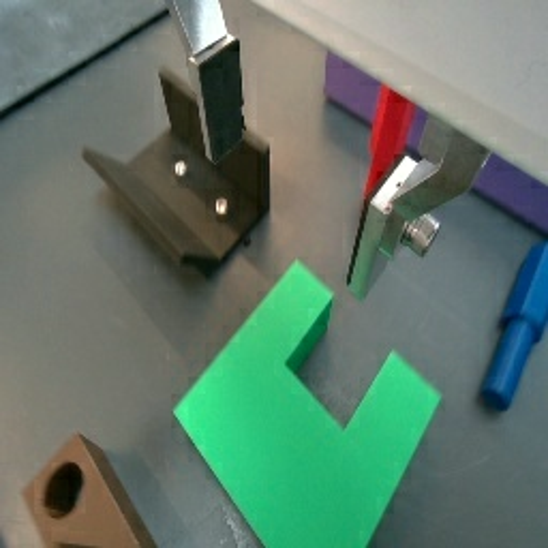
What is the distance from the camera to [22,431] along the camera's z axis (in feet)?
0.663

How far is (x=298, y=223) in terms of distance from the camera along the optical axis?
10.48 inches

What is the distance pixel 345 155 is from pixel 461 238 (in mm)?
108

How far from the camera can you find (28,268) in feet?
0.835

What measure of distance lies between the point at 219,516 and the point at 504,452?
0.163 m

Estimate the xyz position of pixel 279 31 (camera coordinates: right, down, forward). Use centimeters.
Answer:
(1.4, -21.7, 39.5)

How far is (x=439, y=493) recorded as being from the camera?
0.593ft

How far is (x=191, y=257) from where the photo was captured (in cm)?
21.8

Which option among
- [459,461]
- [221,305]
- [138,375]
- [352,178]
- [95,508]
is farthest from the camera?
[352,178]

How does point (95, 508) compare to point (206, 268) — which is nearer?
point (95, 508)

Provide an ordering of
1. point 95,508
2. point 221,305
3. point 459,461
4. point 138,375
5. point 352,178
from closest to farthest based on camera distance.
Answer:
point 95,508 < point 459,461 < point 138,375 < point 221,305 < point 352,178

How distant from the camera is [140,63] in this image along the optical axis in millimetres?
374

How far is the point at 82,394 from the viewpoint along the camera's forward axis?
21.1 centimetres

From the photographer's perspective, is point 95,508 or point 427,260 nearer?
point 95,508

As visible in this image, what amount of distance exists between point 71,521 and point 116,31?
38.5 cm

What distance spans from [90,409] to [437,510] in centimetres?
20.6

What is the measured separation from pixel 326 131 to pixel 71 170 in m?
0.235

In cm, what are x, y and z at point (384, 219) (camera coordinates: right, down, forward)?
(3.7, -1.3, 10.6)

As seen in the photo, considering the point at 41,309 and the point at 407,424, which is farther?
the point at 41,309

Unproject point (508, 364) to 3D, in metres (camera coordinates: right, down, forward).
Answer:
(0.141, 0.040, 0.194)

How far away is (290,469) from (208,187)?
18.1cm

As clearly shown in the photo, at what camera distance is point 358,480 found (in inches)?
6.22

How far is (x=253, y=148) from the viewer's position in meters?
0.236
